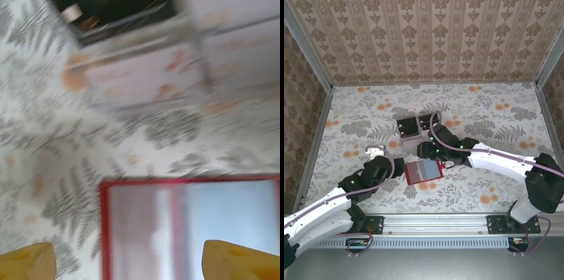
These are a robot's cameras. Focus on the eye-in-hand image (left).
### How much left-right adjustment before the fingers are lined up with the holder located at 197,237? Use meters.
It comes to 0.055m to the right.

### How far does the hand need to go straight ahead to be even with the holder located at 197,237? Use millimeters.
Approximately 85mm.

